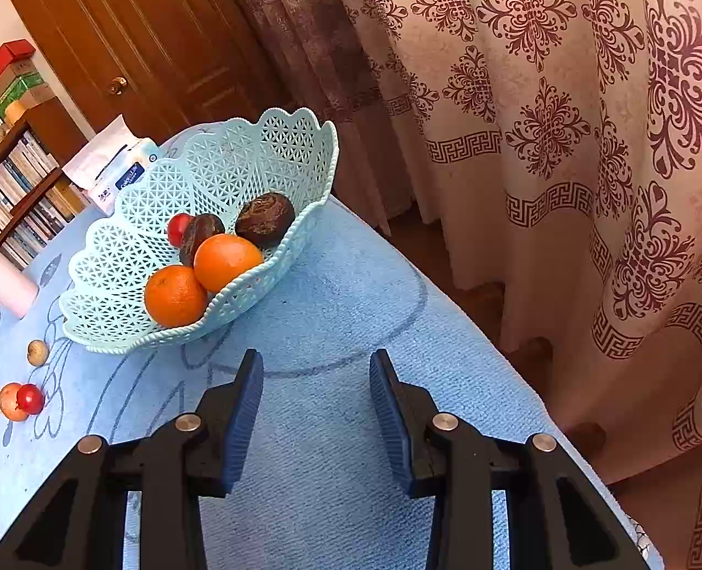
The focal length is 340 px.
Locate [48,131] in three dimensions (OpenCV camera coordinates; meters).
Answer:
(-1.060, -0.550, 0.735)

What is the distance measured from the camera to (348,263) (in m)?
0.182

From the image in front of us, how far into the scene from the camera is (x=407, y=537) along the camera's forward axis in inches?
3.49

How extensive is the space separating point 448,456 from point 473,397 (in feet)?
0.179

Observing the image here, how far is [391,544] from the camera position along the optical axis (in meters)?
0.088

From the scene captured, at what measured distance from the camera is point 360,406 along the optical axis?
0.417 ft

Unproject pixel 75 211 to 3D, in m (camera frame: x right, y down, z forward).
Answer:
(-1.056, -0.282, 0.956)

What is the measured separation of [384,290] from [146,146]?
0.433 m

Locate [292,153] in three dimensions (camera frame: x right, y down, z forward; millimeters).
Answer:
(-42, -97, 232)

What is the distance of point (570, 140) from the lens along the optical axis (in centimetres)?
35.7

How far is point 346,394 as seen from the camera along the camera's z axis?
13.3cm

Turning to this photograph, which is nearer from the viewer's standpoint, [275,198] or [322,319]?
[322,319]

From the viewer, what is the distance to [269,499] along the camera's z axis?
11.1cm

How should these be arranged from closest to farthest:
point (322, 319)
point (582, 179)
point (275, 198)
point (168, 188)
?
1. point (322, 319)
2. point (275, 198)
3. point (168, 188)
4. point (582, 179)

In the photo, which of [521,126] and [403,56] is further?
[403,56]

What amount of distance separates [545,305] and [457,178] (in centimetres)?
31.2

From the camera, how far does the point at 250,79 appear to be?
106.3cm

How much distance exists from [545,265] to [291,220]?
1.614 feet

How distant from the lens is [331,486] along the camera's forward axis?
0.109m

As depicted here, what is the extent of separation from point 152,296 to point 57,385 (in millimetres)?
165

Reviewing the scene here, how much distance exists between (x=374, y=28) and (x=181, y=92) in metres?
0.799

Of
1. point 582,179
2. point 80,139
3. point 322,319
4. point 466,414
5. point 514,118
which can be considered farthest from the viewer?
point 80,139

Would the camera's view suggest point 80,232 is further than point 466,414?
Yes
